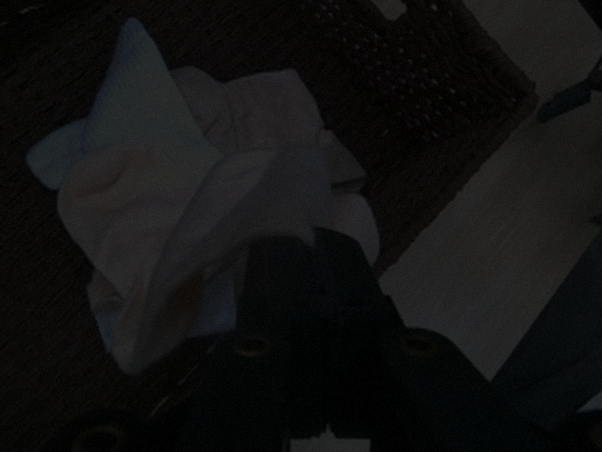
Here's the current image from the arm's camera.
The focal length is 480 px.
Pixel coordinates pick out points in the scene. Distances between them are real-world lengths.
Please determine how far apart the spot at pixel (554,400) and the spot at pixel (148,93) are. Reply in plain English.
Straight-line distance, the spot at pixel (554,400) to the spot at pixel (148,93): 0.471 m.
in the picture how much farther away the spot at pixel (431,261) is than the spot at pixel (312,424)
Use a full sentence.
Relative to the camera, the spot at pixel (431,261) is deeper than the spot at pixel (312,424) by 0.310 m.
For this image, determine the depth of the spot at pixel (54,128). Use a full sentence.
Looking through the camera, the spot at pixel (54,128) is about 0.298 m away.
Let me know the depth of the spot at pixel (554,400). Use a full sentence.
The depth of the spot at pixel (554,400) is 0.488 m.
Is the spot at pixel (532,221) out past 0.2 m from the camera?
Yep.
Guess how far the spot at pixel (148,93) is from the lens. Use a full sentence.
Seen from the camera, the spot at pixel (148,93) lies at a depth of 0.286 m.
